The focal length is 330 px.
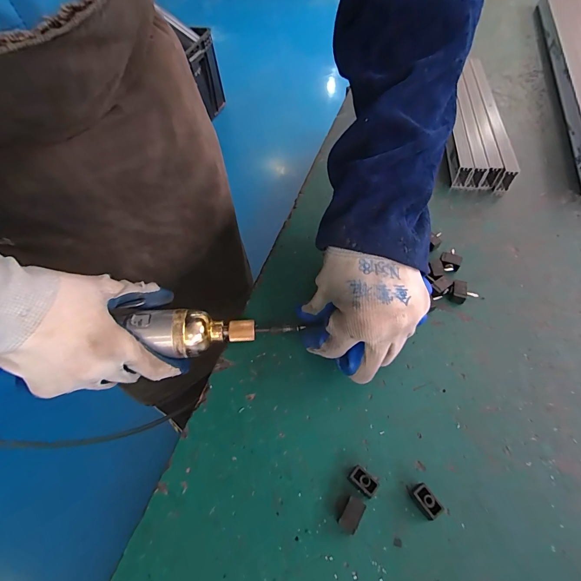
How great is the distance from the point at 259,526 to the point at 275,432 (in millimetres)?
59

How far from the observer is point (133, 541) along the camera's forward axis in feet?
0.715

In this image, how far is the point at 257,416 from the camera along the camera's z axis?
0.855 feet

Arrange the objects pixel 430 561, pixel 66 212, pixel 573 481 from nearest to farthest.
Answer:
pixel 430 561 < pixel 573 481 < pixel 66 212

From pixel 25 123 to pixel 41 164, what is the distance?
0.083 metres

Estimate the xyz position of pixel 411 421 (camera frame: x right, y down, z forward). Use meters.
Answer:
(0.092, 0.099, 0.253)

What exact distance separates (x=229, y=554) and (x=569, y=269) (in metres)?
0.378

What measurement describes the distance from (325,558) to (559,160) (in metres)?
0.491

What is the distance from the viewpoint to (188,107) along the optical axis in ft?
1.262

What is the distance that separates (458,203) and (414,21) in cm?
21.7

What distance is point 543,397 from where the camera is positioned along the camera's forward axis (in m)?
0.258

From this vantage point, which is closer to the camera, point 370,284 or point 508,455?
point 370,284

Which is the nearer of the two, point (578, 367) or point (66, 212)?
point (578, 367)

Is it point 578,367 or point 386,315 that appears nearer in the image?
point 386,315

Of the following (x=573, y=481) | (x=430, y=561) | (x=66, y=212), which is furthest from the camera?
(x=66, y=212)

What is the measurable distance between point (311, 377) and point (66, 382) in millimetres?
180

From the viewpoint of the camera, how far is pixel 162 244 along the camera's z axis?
18.53 inches

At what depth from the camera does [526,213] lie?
37.1 centimetres

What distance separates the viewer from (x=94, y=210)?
365mm

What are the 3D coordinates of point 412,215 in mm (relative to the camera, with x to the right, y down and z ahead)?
(84, -52, 231)

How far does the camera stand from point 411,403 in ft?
0.856

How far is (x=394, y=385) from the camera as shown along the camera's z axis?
0.884ft

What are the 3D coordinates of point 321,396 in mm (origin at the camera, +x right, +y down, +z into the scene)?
(25, 85, 267)
